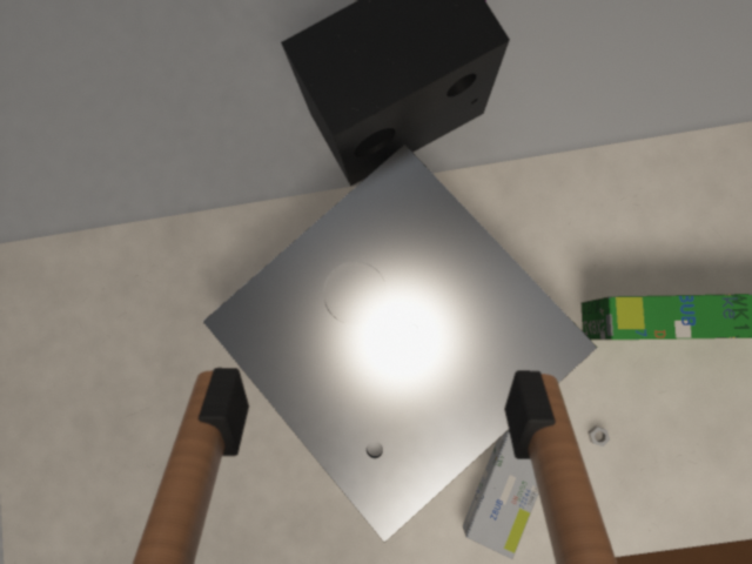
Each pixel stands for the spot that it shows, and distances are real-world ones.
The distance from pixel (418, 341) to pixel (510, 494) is 13.0 cm.
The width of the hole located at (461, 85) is 2.3 cm.
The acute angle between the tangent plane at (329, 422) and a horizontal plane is 0°.
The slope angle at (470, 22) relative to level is 0°.
